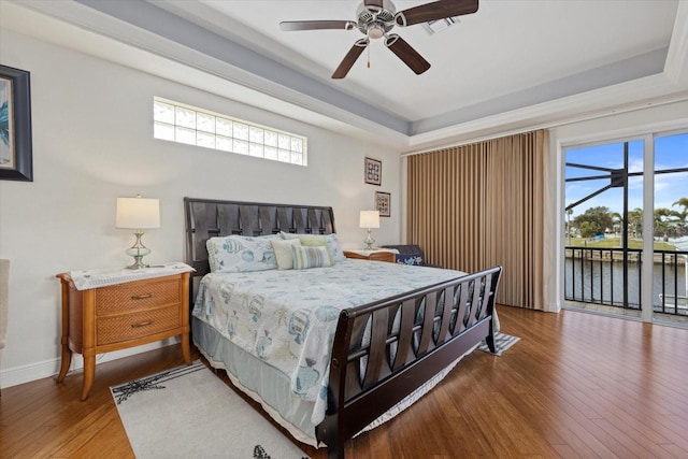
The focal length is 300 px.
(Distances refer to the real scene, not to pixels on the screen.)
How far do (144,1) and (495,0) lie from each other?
108 inches

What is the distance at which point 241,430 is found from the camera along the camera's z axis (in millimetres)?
1700

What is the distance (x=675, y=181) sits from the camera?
3.50 metres

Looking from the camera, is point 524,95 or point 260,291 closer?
point 260,291

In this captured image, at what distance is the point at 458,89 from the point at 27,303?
15.7 ft

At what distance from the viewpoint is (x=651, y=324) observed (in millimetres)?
3469

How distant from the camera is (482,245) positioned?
15.2 ft

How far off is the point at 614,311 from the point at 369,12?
4.68 metres

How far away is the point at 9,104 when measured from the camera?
2123mm

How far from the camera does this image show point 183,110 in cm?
306

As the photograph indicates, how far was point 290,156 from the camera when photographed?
3.98m

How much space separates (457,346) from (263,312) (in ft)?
4.68

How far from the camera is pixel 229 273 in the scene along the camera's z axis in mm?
2693

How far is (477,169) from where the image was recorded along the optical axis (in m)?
4.68

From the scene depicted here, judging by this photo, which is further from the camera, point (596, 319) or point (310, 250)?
point (596, 319)

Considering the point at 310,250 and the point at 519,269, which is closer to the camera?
the point at 310,250

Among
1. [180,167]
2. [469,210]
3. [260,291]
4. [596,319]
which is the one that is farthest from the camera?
[469,210]

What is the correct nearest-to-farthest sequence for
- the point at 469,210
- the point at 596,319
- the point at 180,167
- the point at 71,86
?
the point at 71,86 → the point at 180,167 → the point at 596,319 → the point at 469,210

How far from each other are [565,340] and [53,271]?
454 centimetres

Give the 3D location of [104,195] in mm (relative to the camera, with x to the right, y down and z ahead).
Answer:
(-1987, -286, 2529)

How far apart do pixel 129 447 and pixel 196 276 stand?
155 centimetres

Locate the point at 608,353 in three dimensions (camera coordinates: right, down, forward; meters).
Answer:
(2.36, 1.10, 2.71)

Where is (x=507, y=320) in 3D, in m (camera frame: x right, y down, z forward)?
(1.98, 1.10, 3.68)
